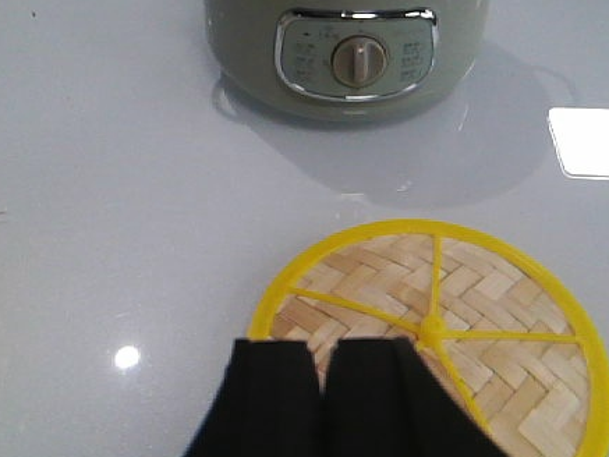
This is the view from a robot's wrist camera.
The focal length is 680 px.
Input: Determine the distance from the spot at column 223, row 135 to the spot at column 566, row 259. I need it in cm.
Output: 29 centimeters
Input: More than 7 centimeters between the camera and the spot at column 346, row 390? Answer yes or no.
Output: yes
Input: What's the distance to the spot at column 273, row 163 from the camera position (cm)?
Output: 56 centimeters
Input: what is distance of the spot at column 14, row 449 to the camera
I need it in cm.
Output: 40 centimeters
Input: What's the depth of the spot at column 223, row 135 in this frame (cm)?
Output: 57 centimeters
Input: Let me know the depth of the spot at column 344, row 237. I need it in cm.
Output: 48 centimeters
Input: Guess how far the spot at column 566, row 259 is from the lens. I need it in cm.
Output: 50 centimeters
